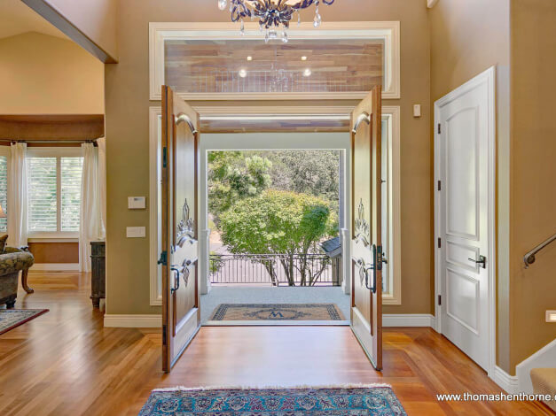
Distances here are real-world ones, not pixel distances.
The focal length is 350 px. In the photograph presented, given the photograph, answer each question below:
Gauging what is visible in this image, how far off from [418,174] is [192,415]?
3.02 m

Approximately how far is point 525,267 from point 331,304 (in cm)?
271

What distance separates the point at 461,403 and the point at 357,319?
1.23 meters

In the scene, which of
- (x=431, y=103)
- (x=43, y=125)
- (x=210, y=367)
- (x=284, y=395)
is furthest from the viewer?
(x=43, y=125)

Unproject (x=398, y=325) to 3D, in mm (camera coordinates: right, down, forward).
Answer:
(1286, 1253, 3771)

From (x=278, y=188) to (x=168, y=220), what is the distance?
7.94 meters

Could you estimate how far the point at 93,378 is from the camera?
2.66 meters

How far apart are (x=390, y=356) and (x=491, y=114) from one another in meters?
2.12

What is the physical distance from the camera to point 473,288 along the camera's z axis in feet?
9.66

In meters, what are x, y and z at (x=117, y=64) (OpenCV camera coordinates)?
(-1.70, -1.53, 3.74)

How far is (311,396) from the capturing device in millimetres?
2395

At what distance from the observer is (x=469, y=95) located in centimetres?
298

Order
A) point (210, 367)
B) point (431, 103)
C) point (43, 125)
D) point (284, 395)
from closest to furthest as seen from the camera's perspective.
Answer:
point (284, 395) < point (210, 367) < point (431, 103) < point (43, 125)

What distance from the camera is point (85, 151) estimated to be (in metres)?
6.80

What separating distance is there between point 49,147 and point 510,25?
7.58 metres

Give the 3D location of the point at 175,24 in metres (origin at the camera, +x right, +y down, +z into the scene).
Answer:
(-1.08, -1.93, 3.71)

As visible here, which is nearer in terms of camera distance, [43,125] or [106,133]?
[106,133]

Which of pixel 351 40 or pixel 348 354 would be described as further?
pixel 351 40

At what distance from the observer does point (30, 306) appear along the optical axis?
4.57m

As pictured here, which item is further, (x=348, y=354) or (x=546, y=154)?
(x=348, y=354)

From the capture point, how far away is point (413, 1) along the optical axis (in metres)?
3.74

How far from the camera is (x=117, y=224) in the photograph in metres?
3.74

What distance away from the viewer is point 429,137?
3719 mm
